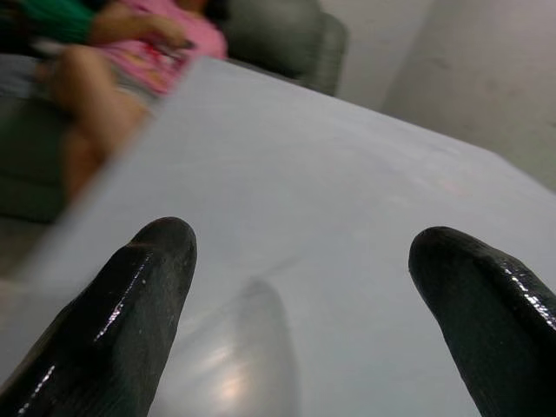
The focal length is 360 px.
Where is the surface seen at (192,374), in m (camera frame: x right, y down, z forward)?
(-0.034, 0.063, 0.133)

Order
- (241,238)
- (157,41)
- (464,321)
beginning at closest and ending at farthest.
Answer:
(464,321) < (241,238) < (157,41)

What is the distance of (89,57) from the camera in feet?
2.814

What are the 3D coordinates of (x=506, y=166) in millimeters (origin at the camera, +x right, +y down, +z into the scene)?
(490, -93, 759)

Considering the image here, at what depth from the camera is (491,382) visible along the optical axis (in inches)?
2.76

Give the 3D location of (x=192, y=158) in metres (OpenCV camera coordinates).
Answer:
(-0.074, -0.042, 0.293)

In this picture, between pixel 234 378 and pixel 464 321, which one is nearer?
pixel 464 321

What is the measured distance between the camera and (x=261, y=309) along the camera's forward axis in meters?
0.175

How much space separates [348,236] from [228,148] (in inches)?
5.68

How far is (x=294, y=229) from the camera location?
0.829 ft

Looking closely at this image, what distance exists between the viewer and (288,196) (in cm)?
29.5

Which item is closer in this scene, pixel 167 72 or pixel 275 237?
pixel 275 237

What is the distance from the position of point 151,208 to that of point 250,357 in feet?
0.366

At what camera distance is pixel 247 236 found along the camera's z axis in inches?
8.85

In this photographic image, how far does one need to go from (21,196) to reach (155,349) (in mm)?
1105

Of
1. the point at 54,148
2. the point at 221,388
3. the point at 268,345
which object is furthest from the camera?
the point at 54,148

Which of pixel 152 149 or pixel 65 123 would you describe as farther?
pixel 65 123

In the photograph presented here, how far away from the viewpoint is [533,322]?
0.200 feet

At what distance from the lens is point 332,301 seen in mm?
199

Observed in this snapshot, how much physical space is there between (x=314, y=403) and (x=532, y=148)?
1.110m

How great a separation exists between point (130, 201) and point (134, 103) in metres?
0.832

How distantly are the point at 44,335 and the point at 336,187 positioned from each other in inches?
12.12

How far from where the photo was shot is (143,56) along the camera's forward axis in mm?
1053
